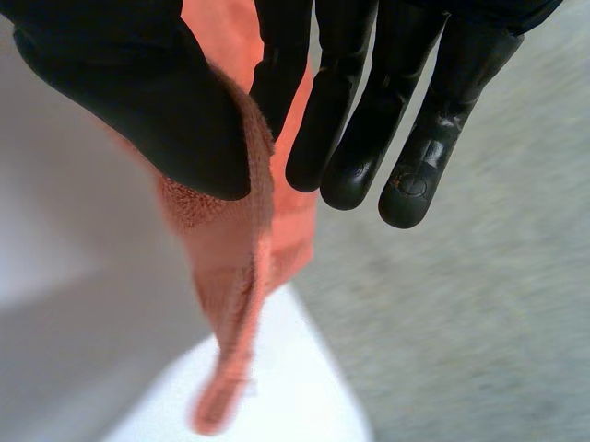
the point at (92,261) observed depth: 342mm
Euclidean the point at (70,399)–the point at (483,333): 562mm
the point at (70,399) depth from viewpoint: 276mm
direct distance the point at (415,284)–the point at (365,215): 139mm
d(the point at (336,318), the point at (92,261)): 421mm
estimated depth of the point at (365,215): 608mm
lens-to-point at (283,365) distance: 537mm
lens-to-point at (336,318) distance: 639mm
